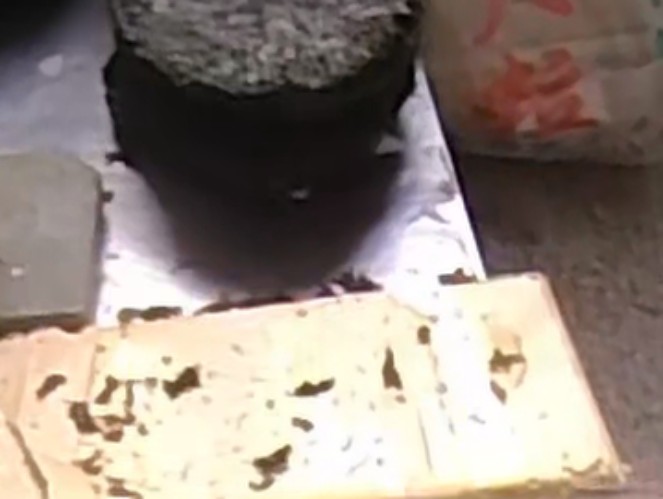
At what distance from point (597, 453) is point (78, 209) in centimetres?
35.7

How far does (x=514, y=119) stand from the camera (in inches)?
65.03

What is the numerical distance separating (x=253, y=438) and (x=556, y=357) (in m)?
0.184

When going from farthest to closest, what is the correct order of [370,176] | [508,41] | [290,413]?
[508,41] > [370,176] > [290,413]

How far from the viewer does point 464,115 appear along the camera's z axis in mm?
1619

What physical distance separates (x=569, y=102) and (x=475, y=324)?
88.2 cm

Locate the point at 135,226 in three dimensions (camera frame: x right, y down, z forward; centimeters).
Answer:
(-13.3, -1.6, 91.3)

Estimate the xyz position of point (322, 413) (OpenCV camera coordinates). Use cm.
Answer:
(-0.6, 9.2, 77.3)

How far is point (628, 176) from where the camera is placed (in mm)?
1811

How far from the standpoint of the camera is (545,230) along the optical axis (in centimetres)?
174.1

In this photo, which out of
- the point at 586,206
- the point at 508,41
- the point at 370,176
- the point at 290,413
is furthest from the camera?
the point at 586,206

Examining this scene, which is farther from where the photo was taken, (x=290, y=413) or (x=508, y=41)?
(x=508, y=41)

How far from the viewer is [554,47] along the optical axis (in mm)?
1614

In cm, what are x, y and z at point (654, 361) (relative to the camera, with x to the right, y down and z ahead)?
(38.6, 13.2, 166.3)

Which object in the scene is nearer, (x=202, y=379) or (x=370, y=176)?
(x=202, y=379)

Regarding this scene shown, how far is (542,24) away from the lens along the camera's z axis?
1.608 m

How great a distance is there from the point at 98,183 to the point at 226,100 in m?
0.114

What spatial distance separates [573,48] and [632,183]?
0.898ft

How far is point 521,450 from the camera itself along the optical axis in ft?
2.493

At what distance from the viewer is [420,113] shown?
966 mm

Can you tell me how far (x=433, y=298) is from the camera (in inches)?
32.88

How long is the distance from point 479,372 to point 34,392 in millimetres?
258
